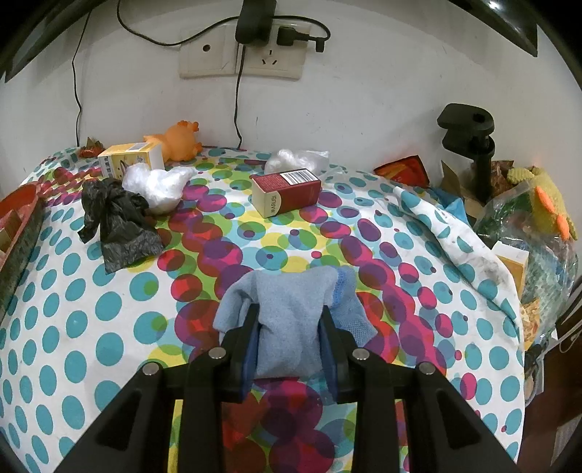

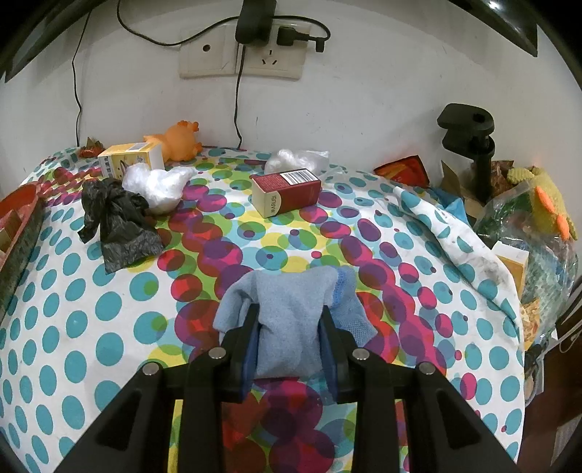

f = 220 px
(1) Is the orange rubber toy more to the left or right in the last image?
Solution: left
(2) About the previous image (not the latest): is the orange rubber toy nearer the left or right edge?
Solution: left
